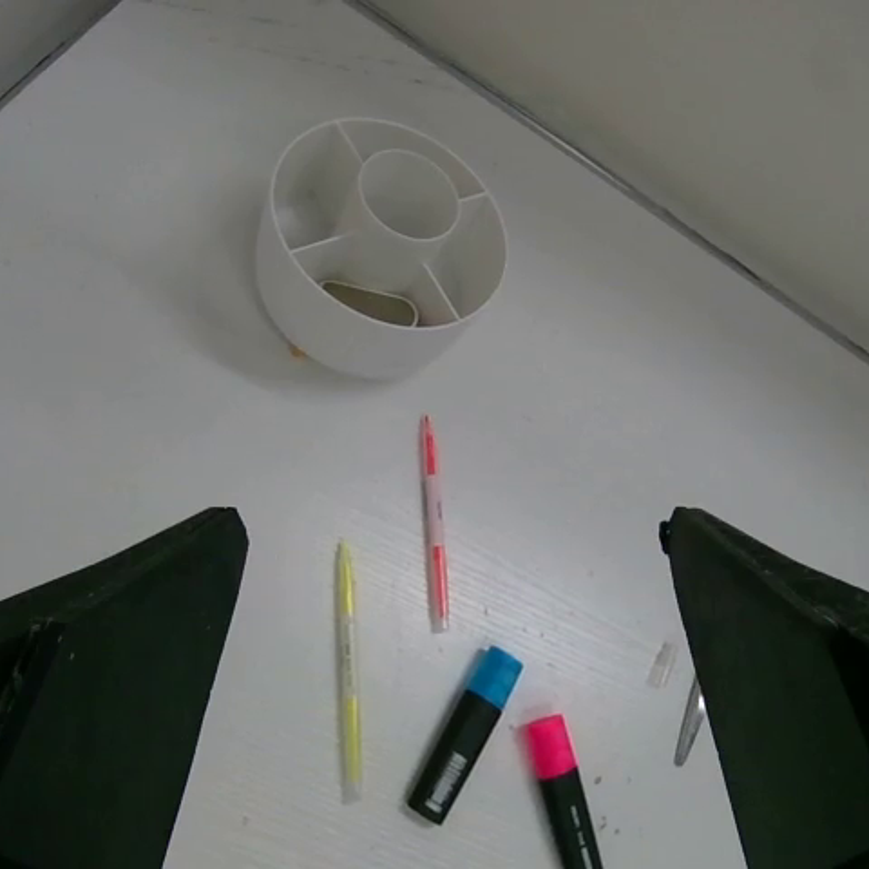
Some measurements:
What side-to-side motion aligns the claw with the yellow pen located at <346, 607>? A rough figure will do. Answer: Probably 8 cm to the left.
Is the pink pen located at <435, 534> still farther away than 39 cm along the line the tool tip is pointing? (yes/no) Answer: no
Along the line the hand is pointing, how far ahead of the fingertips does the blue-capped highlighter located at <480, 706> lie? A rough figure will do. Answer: Around 6 cm forward.
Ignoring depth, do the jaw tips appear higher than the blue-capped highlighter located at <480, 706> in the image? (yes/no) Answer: Yes.
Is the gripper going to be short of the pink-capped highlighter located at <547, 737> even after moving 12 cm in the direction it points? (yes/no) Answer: no
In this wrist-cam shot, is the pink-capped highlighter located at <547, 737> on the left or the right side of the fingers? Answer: I'm going with right.
